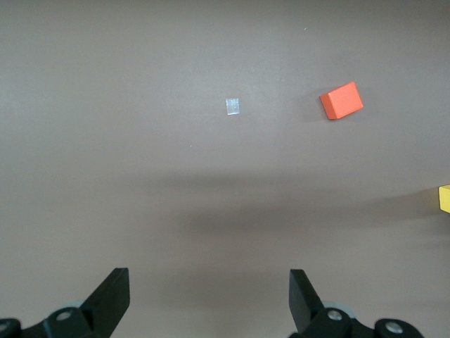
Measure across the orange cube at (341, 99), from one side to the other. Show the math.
Physical size ≈ 5.1 cm
Opposite edges: (336, 88), (347, 114)
Size in the image = √((347 − 336)² + (114 − 88)²) = 28 px
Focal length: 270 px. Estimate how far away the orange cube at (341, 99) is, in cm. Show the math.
Distance = focal length × physical size ÷ size in the image = 270 × 5.1 ÷ 28 = 49.2 cm
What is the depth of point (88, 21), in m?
0.51
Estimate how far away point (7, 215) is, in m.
0.57
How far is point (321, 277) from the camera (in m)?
0.58
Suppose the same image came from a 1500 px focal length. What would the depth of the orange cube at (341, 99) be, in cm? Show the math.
Distance = focal length × physical size ÷ size in the image = 1500 × 5.1 ÷ 28 = 273.2 cm
